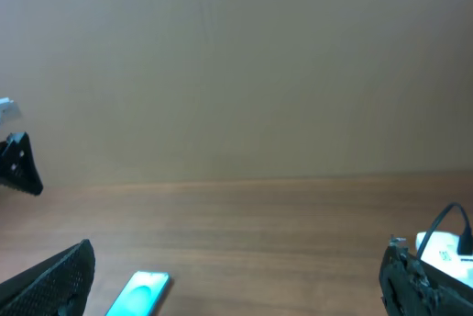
<question>How close are the fingertips to the phone near (x=137, y=302), distance-wise?</question>
<answer>414 millimetres</answer>
